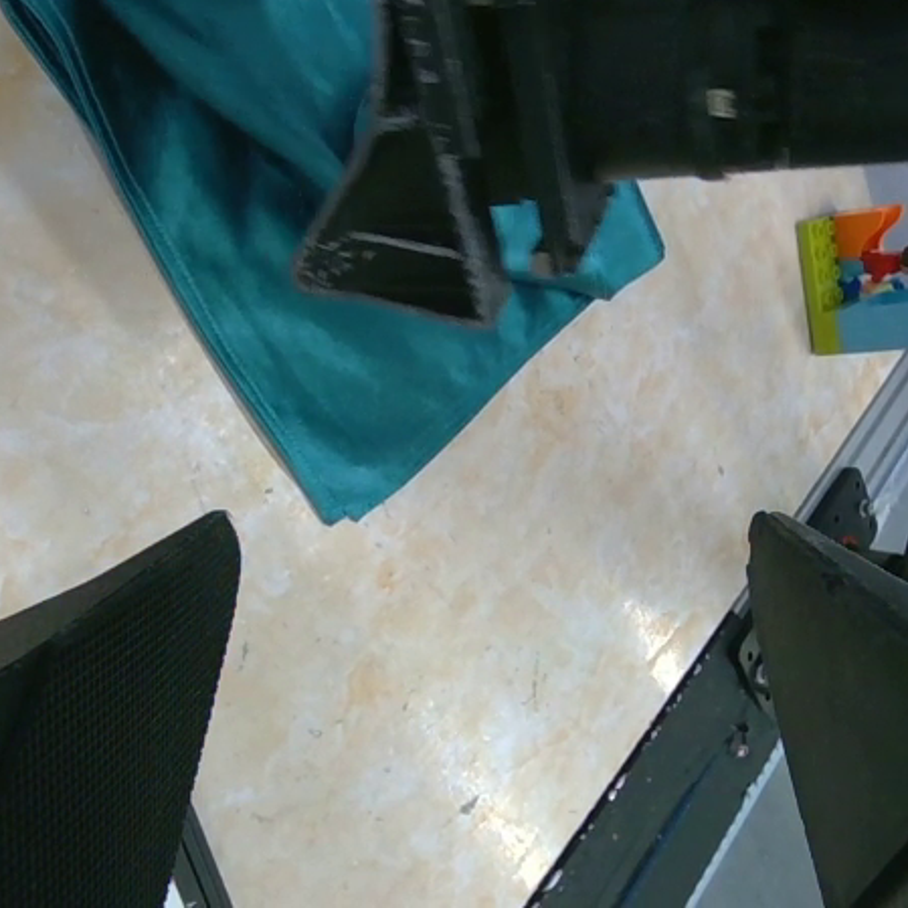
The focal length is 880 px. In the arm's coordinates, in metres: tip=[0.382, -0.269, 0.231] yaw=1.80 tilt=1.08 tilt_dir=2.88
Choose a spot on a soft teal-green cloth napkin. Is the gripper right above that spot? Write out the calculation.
Soft teal-green cloth napkin: pixel (197, 37)
Where the gripper would land: (103, 486)
Gap right in the image ≈ 0.028 m
Gap up in the image ≈ 0.167 m
Image right, in the arm's axes = (cos(yaw), sin(yaw)) = (cos(1.80), sin(1.80)) = (-0.227, 0.974)
Image up, in the arm's axes = (-sin(yaw), cos(yaw)) = (-0.974, -0.227)
Move = gap right × image right + gap up × image up = 0.028 × (-0.227, 0.974) + 0.167 × (-0.974, -0.227) = (-0.169, -0.011) m
New position = tip + move = (0.382, -0.269) + (-0.169, -0.011) = (0.213, -0.280) m
Length of the move = √((-0.169)² + (-0.011)²) = 0.169 m
Lined up (within 0.02 m)? 0.169 ≥ 0.02, so no
